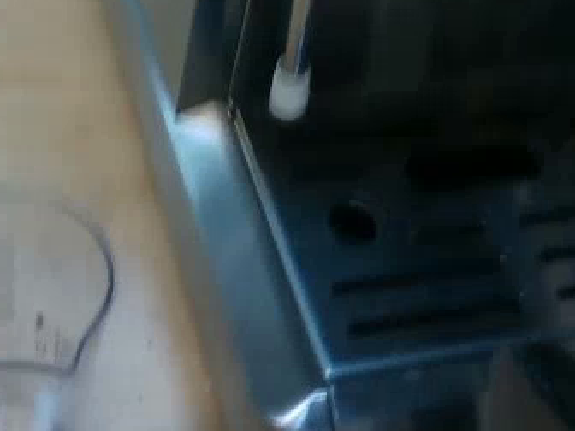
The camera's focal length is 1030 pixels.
how far away is the point at (259, 23) from the camera in this shot
Measure in cm. Just the number.
Answer:
35.0
how far away is the espresso machine near (225, 259) from the camera in this shot
Measure in cm. Just the number.
Answer:
34.9
how far away is the point at (546, 310) from the camera in this shot
Measure in cm. Just the number.
Answer:
36.1
how far away is the point at (187, 289) from the camera in this shot
Measure in cm. Just the number.
Answer:
37.7
how far away is the point at (132, 296) from the camera in this shot
Measure in cm. Just the number.
Answer:
39.2
how far away is the point at (466, 392) from the camera in this shot
Measure in cm. Just the number.
Answer:
34.1
How far off is the point at (531, 5) from whoever took this picture, in cm? Just the number.
Answer:
39.5
The point at (187, 289) is how far from the espresso machine near (225, 259), in cm? Just the number.
Answer:
3.5
